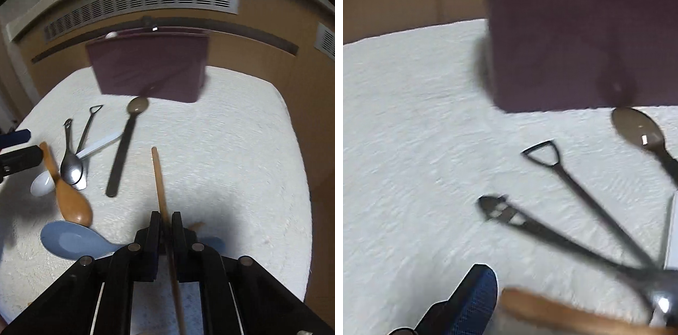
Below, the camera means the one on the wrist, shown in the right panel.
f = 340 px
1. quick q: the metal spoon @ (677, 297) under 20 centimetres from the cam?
Yes
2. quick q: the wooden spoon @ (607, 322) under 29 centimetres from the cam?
Yes
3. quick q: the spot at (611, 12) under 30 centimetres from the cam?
Yes
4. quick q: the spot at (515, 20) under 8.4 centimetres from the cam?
No
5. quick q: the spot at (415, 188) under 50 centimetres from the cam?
Yes
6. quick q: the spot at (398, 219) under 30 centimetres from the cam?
Yes
